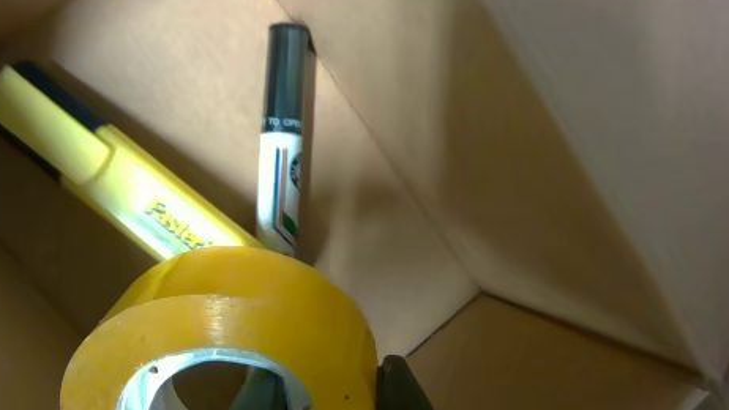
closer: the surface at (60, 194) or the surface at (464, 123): surface at (464, 123)
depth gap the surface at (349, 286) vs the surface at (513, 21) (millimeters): 93
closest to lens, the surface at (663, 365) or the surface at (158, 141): surface at (663, 365)
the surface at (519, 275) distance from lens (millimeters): 175
